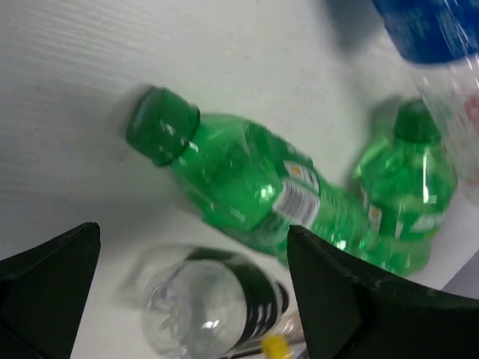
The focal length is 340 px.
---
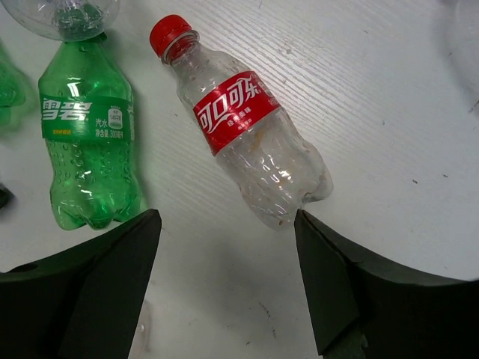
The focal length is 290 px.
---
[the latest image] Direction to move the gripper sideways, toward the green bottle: left.
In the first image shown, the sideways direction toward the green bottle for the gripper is right.
